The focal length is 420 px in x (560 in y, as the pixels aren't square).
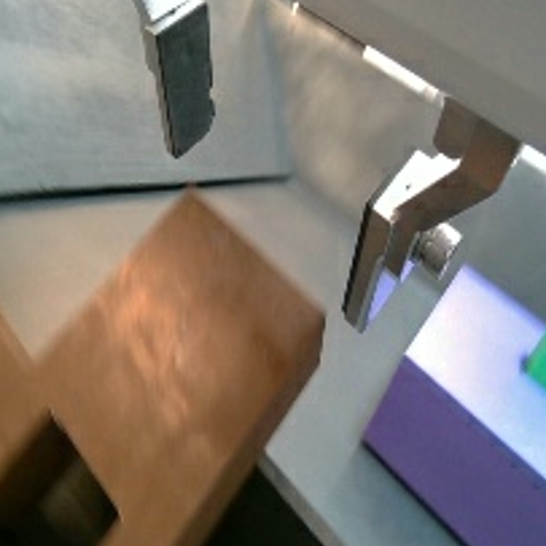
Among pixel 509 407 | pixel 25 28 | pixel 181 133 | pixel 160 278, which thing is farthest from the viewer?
pixel 25 28

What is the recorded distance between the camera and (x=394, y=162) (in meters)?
0.527

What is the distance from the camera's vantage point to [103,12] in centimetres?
35.1

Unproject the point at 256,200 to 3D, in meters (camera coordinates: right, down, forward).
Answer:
(-0.019, -0.061, 0.475)

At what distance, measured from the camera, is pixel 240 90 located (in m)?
0.511

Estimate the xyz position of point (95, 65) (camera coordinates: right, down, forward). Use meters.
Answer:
(-0.143, -0.125, 0.332)

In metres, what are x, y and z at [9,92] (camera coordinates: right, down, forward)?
(-0.174, -0.090, 0.268)

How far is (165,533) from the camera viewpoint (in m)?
0.100

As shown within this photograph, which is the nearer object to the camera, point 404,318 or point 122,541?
point 122,541

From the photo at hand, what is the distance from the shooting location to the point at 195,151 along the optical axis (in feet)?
1.376

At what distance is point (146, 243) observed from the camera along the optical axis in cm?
13.9

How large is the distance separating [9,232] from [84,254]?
44mm

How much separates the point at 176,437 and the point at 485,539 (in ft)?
0.638

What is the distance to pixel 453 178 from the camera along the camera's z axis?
0.097 meters

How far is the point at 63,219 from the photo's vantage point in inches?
11.07

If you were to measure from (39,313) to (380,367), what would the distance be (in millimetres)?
245

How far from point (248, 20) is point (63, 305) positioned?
0.427 m

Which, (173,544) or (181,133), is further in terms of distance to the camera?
(181,133)

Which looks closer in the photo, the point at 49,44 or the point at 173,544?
the point at 173,544

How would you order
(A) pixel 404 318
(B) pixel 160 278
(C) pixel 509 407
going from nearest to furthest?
(B) pixel 160 278 → (C) pixel 509 407 → (A) pixel 404 318

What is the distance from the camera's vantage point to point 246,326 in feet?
0.404

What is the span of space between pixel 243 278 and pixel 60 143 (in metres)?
0.229

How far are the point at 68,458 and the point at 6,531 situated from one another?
2.3 cm
